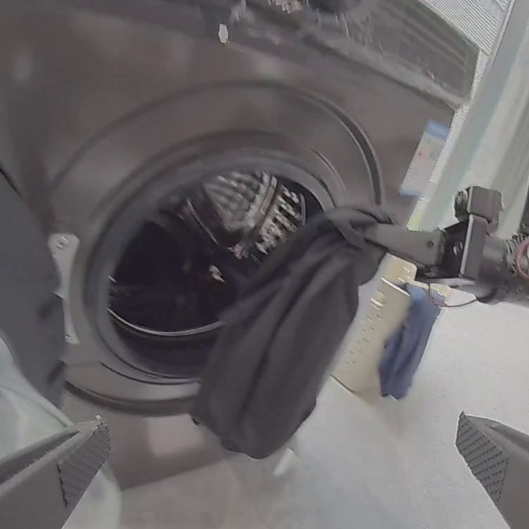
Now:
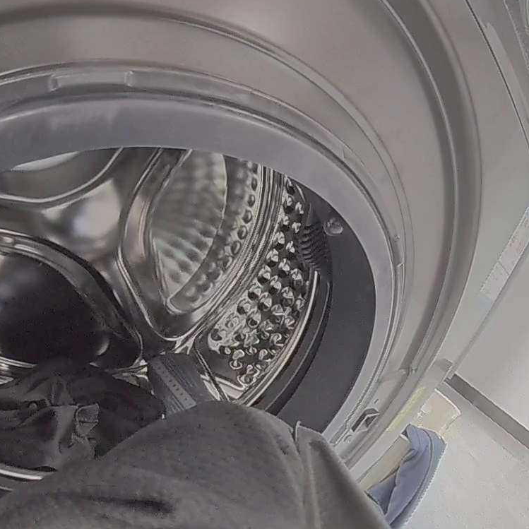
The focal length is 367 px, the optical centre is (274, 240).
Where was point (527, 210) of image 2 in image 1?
[425, 136]
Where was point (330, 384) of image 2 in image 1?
hidden
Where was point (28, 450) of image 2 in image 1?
[166, 320]
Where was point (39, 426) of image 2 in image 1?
[169, 308]
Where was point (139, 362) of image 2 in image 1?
[212, 267]
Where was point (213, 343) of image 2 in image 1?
[261, 246]
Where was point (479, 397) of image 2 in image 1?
hidden
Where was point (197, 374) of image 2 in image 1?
[253, 268]
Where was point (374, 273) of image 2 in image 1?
[314, 196]
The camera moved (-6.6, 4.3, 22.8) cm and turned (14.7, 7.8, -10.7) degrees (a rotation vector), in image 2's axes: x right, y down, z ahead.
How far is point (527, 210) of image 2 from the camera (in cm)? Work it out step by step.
Same point in image 1: (425, 136)
Lens distortion: too large to triangulate
Depth ≈ 27.1 cm
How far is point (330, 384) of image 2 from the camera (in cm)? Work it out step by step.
Same point in image 1: hidden, so can't triangulate
Depth ≈ 26.3 cm
